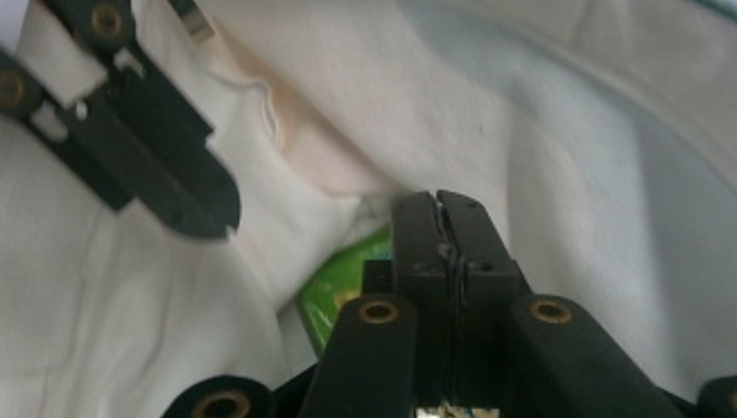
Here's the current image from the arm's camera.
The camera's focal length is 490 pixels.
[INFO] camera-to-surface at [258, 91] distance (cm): 18.8
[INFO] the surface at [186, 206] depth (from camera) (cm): 10.1
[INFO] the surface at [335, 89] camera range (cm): 17.3
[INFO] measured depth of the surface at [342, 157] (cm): 18.5
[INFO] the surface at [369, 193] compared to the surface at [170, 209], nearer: surface at [170, 209]
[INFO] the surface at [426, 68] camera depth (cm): 15.9
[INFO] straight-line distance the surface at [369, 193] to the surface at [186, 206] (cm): 9.4
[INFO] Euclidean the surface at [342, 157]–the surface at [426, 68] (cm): 4.6
